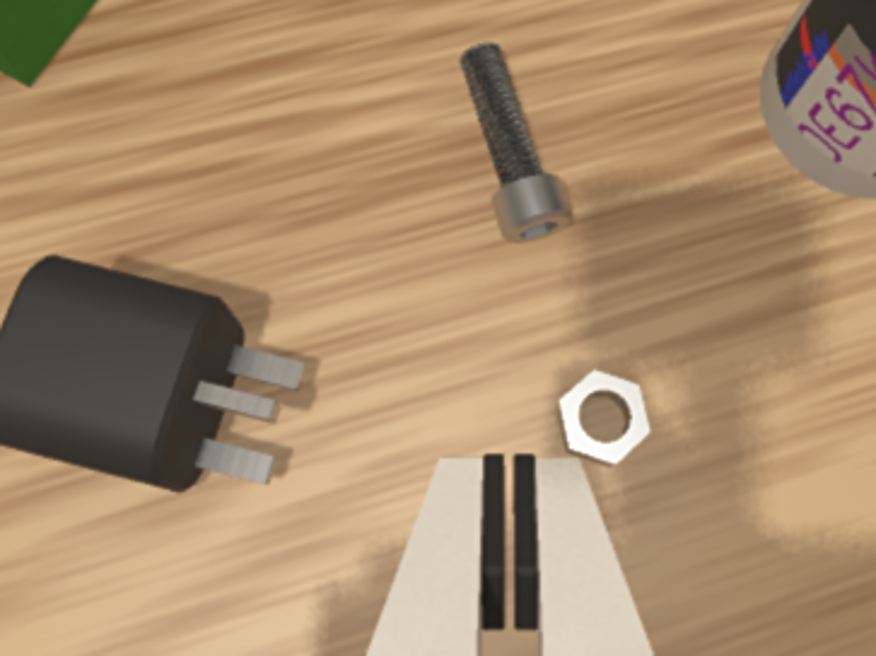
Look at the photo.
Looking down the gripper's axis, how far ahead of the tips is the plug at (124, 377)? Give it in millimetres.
75 mm
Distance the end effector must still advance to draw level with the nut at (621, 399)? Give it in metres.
0.104 m
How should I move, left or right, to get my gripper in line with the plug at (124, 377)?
left
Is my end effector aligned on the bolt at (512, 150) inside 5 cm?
yes
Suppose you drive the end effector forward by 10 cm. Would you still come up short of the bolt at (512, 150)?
yes
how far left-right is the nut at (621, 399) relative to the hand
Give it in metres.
0.028 m right
